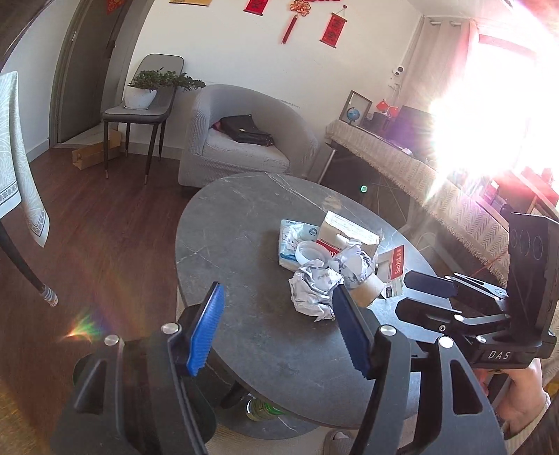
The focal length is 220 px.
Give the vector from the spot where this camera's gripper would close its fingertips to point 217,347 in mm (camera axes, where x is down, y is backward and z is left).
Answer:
(51, -8, 44)

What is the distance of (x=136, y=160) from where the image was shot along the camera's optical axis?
1.31 m

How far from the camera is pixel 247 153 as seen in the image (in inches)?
41.25

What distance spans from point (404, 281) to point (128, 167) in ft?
5.38

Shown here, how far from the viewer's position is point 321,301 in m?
0.18

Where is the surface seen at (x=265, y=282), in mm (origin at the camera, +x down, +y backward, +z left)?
(50, -209, 12)

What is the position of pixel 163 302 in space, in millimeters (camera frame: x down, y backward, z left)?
(245, -643, 397)

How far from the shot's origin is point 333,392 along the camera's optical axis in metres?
0.13

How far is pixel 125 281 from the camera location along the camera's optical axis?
631mm

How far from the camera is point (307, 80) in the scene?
1351 millimetres

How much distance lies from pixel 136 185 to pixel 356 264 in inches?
52.42

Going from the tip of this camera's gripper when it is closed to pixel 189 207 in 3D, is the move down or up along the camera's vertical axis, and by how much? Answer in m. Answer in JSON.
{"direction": "up", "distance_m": 0.067}

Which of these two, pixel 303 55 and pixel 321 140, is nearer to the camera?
pixel 303 55

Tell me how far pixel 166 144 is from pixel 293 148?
1.01 meters

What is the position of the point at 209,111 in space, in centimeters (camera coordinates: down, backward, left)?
(-57.3, -87.3, 32.4)

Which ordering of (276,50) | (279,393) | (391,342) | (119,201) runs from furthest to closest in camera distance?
(276,50) → (119,201) → (279,393) → (391,342)

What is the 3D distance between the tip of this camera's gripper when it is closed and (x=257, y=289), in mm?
71

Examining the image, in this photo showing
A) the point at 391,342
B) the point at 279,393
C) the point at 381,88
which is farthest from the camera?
the point at 381,88

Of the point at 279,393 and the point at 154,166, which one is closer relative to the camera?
the point at 279,393

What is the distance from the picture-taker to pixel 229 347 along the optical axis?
0.14 metres

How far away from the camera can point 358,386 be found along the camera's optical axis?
141mm

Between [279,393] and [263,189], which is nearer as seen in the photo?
[279,393]

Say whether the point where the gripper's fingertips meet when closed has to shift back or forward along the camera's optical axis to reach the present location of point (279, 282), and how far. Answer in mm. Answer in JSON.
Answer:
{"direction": "forward", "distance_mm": 84}

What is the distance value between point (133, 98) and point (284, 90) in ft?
3.52

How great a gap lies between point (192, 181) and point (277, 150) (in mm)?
546

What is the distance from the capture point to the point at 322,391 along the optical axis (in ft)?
0.43

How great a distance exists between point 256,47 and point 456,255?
1842 millimetres
